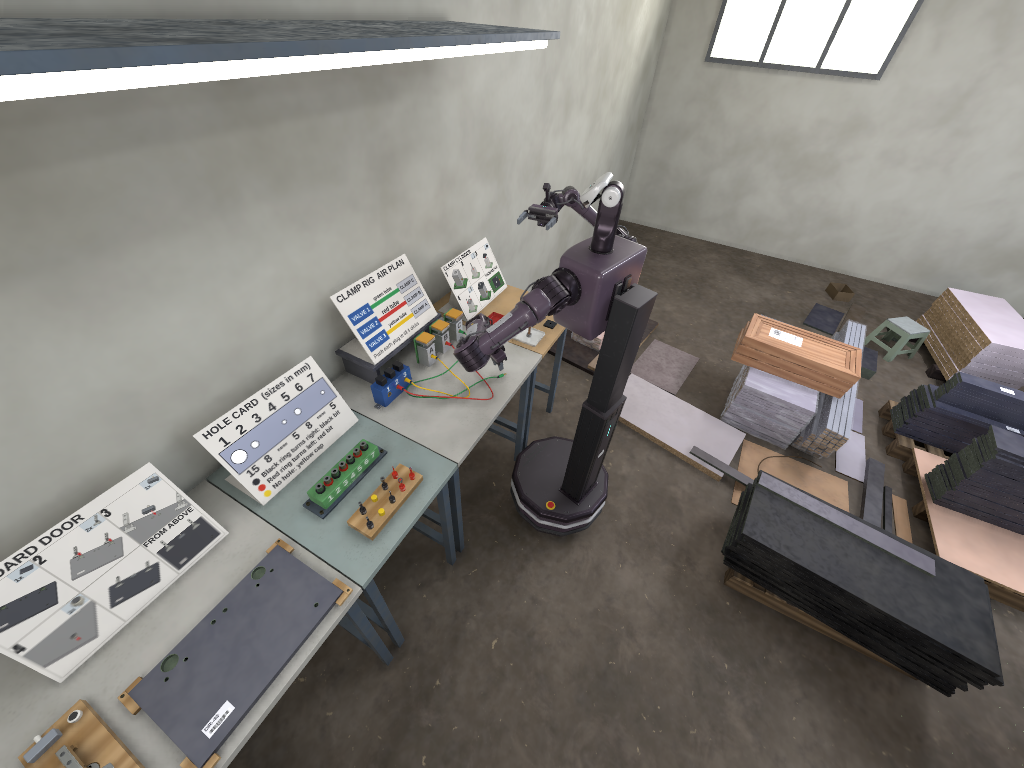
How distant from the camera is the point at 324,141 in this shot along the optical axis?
4.160 ft

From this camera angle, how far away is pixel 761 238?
4753 millimetres

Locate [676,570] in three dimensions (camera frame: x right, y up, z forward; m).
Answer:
(0.851, -0.965, 2.038)

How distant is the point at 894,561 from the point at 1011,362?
2.483 meters

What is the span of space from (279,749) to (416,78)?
259.1 cm

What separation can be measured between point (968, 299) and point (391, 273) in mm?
4615

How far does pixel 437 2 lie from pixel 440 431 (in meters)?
1.596

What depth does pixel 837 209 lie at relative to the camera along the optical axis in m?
4.259

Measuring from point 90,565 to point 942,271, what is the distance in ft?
21.738

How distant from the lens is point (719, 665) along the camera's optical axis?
5.740 feet

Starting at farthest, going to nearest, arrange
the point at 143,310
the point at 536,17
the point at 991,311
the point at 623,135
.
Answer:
the point at 623,135 > the point at 991,311 > the point at 536,17 > the point at 143,310

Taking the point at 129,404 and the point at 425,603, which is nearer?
the point at 129,404

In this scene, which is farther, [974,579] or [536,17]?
[536,17]

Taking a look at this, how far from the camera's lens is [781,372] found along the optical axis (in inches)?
102.65

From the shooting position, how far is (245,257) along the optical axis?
46.56 inches

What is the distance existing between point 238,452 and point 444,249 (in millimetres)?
1341

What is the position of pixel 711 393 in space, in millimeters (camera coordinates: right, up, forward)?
(1524, -73, 3010)

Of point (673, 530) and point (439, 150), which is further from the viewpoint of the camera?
point (673, 530)

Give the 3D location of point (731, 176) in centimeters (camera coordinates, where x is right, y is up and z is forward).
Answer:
(252.5, 238.7, 453.1)

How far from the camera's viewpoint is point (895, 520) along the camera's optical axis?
2.302m

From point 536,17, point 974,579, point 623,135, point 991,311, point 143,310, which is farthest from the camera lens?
point 623,135

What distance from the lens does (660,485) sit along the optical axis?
2400mm

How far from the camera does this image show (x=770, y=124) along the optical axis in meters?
4.110
